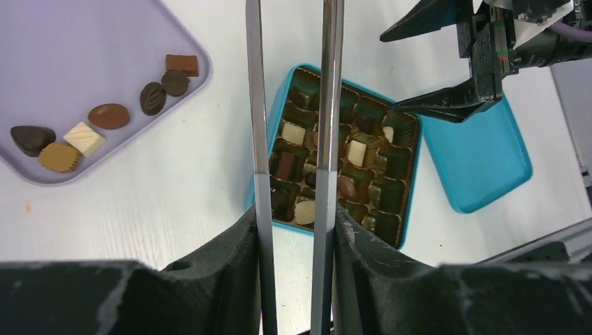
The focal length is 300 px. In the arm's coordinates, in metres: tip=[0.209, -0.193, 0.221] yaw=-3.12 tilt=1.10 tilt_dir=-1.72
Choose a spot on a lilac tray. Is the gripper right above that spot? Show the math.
Lilac tray: at (85, 48)
Spot straight below the gripper: (296, 206)
Gap right in the image ≈ -0.169 m
Gap up in the image ≈ 0.178 m
Image right, in the arm's axes = (cos(yaw), sin(yaw)) = (cos(-3.12), sin(-3.12)) = (-1.000, -0.022)
Image up, in the arm's axes = (-sin(yaw), cos(yaw)) = (0.022, -1.000)
Move = gap right * image right + gap up * image up = -0.169 * (-1.000, -0.022) + 0.178 * (0.022, -1.000) = (0.173, -0.174) m
New position = tip + move = (0.209, -0.193) + (0.173, -0.174) = (0.382, -0.367) m
Length of the move = sqrt(0.173^2 + (-0.174)^2) = 0.245 m
Lined up (within 0.02 m)? 0.245 >= 0.02, so no
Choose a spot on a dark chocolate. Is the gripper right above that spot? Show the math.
Dark chocolate: at (33, 137)
Spot straight below the gripper: (296, 206)
Gap right in the image ≈ -0.194 m
Gap up in the image ≈ 0.073 m
Image right, in the arm's axes = (cos(yaw), sin(yaw)) = (cos(-3.12), sin(-3.12)) = (-1.000, -0.022)
Image up, in the arm's axes = (-sin(yaw), cos(yaw)) = (0.022, -1.000)
Move = gap right * image right + gap up * image up = -0.194 * (-1.000, -0.022) + 0.073 * (0.022, -1.000) = (0.196, -0.069) m
New position = tip + move = (0.209, -0.193) + (0.196, -0.069) = (0.405, -0.262) m
Length of the move = sqrt(0.196^2 + (-0.069)^2) = 0.208 m
Lined up (within 0.02 m)? 0.208 >= 0.02, so no
